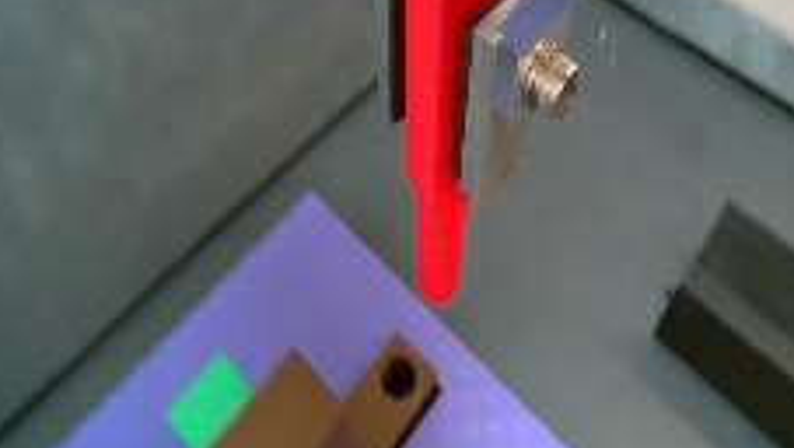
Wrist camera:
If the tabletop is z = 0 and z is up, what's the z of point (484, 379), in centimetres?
About 5.4 cm

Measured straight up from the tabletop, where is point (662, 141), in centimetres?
About 0.0 cm

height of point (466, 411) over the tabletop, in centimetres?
About 5.4 cm

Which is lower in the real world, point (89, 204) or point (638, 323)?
Point (638, 323)

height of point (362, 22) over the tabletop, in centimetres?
About 3.6 cm

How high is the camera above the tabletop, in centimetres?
About 32.8 cm

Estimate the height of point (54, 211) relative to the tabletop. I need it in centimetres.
About 5.6 cm

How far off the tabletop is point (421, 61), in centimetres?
About 24.2 cm

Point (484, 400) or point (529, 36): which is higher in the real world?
Point (529, 36)

